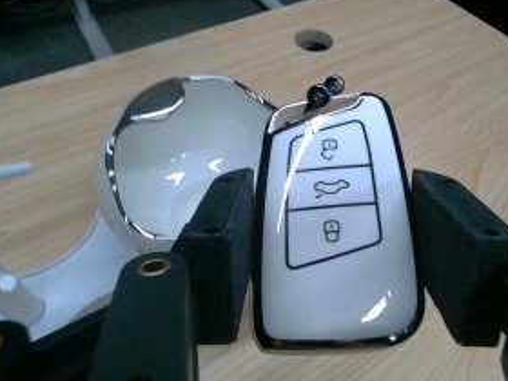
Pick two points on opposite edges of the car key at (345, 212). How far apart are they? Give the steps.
Physical size ≈ 3.8 cm
Edges: (255, 215), (408, 210)
Size in the image = √((408 − 255)² + (215 − 210)²) = 153 px
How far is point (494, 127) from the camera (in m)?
0.43
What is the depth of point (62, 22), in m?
1.57
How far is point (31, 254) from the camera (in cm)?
29.5
